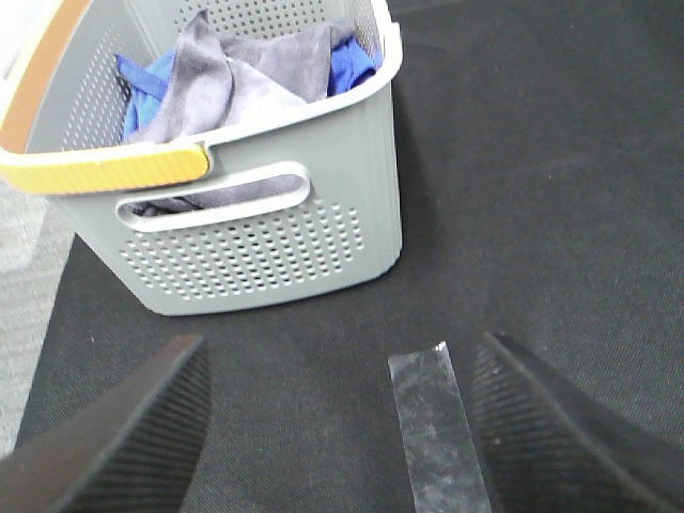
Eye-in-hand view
Where is the towel located at [251, 80] relative to my fingertips, in my own frame, in cm? Number only. Positive means right and up and forward. (-7.7, 3.0, 41.1)
